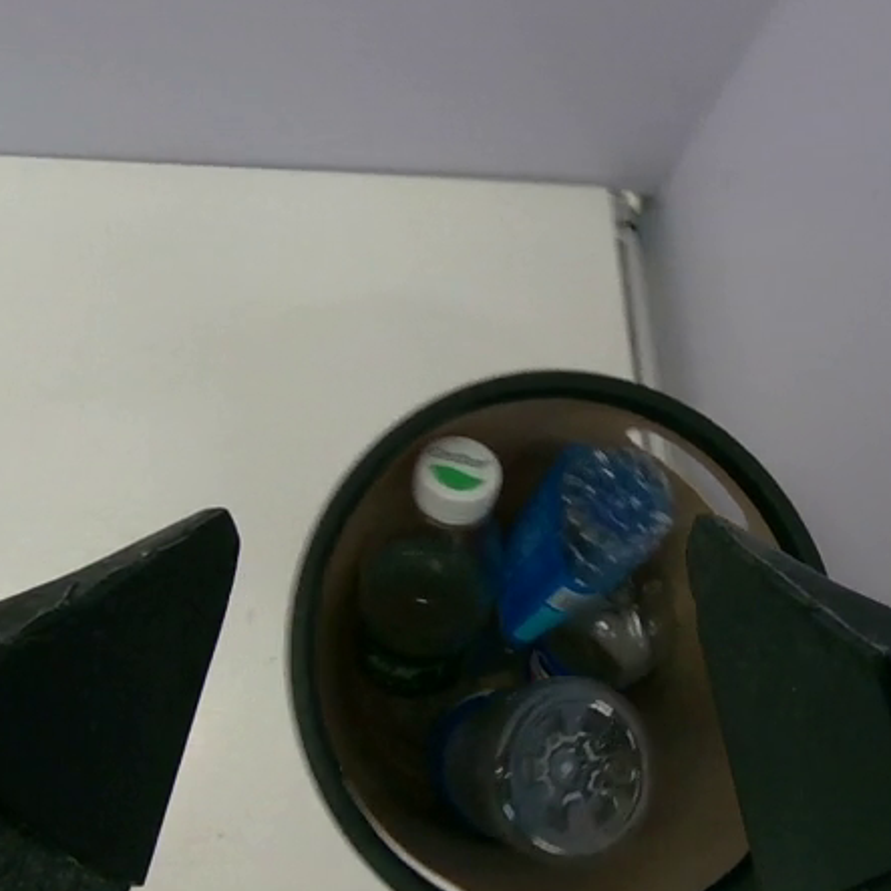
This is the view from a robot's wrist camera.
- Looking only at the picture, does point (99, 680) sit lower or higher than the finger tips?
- lower
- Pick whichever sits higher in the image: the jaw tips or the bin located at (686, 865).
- the jaw tips
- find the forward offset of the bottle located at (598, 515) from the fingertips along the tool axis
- roughly 10.0 centimeters
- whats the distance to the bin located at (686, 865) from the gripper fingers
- roughly 18.5 centimeters
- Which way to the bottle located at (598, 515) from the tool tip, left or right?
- right
